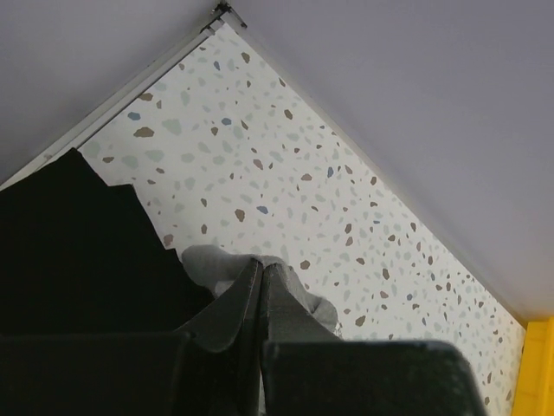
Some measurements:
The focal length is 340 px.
<question>How distant is pixel (x=540, y=317) from pixel (x=175, y=298)?
A. 1.396 metres
B. 0.842 metres
C. 0.507 metres
D. 0.306 metres</question>
<answer>B.</answer>
<question>How distant is pixel (x=459, y=131) from pixel (x=519, y=29)?
A. 0.164 metres
B. 0.788 metres
C. 0.359 metres</question>
<answer>A.</answer>
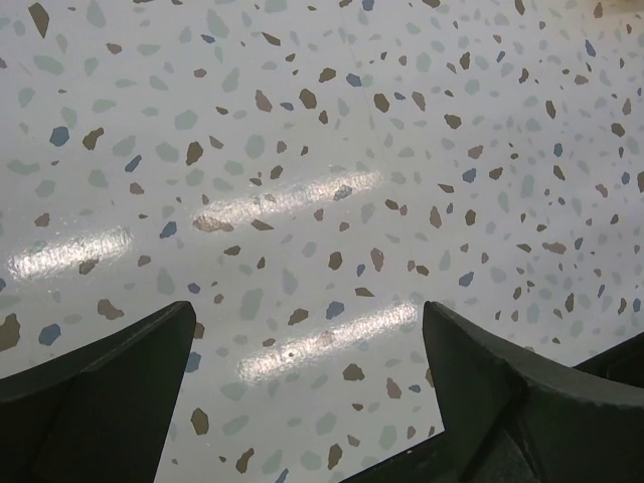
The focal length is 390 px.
<question>How distant is pixel (x=475, y=61) from pixel (x=227, y=266)?
A. 1.351 metres
B. 0.158 metres
C. 0.323 metres
D. 0.661 metres</question>
<answer>C.</answer>
<question>How distant is pixel (x=457, y=321) from pixel (x=464, y=368)?
A. 0.037 metres
B. 0.018 metres</question>
<answer>B.</answer>
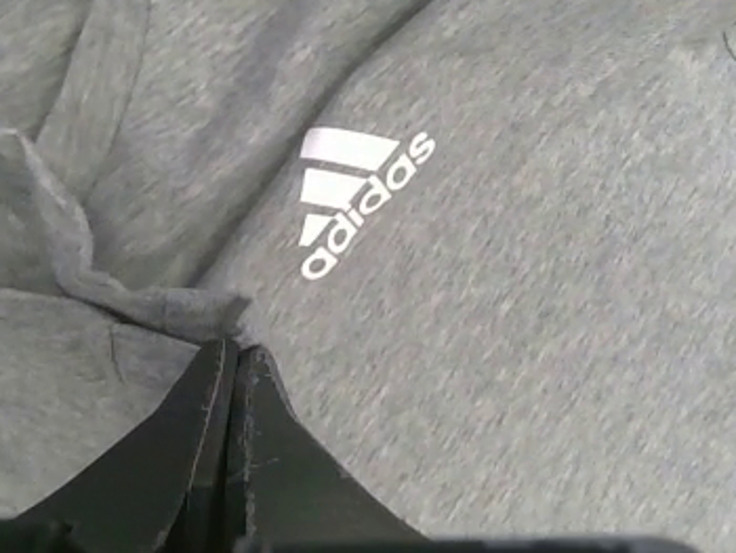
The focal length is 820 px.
<question>How distant is pixel (x=350, y=226) from pixel (x=406, y=43)?
A. 0.121 metres
B. 0.180 metres
C. 0.081 metres
D. 0.055 metres</question>
<answer>D.</answer>
<question>How distant is pixel (x=701, y=253) from pixel (x=568, y=19)?
A. 0.162 metres
B. 0.111 metres</question>
<answer>B.</answer>
